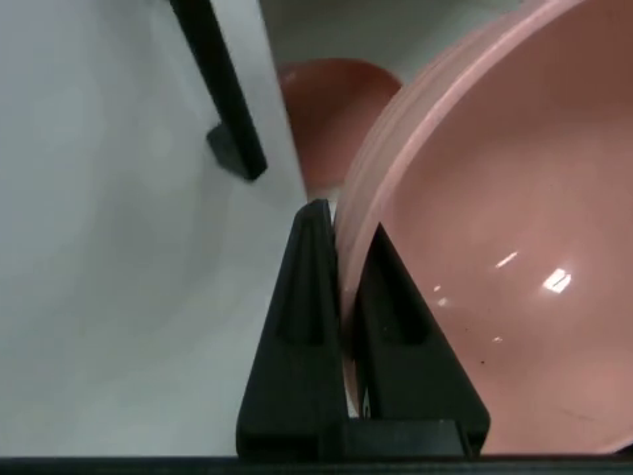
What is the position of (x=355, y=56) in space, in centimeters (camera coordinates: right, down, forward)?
(4.5, -20.7, 50.2)

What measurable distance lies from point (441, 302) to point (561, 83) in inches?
3.30

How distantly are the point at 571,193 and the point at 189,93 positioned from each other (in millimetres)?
145

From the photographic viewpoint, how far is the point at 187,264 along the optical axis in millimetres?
202

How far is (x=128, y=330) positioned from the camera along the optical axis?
0.626ft

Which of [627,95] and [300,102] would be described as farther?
[300,102]

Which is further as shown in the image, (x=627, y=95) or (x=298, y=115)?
(x=298, y=115)

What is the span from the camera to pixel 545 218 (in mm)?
166

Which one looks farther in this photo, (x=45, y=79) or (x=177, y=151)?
(x=177, y=151)

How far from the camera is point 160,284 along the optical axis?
0.193 metres

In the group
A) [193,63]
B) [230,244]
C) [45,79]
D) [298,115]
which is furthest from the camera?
[298,115]

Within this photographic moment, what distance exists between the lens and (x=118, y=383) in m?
0.202

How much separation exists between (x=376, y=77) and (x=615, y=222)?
0.314 metres

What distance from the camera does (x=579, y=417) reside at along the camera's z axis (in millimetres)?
158

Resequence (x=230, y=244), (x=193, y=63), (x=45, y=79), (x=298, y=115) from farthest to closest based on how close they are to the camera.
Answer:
(x=298, y=115)
(x=230, y=244)
(x=193, y=63)
(x=45, y=79)

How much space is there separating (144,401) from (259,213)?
0.117 metres

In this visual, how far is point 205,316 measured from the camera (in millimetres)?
235

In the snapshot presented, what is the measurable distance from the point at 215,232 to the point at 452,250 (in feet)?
0.356

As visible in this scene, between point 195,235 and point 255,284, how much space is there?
0.073 metres

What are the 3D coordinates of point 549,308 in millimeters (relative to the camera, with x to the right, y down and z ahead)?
(91, 28, 172)

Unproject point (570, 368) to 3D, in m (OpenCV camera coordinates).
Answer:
(0.097, 0.050, 0.166)

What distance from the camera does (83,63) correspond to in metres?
0.123

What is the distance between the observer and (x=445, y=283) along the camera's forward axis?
16.7 cm
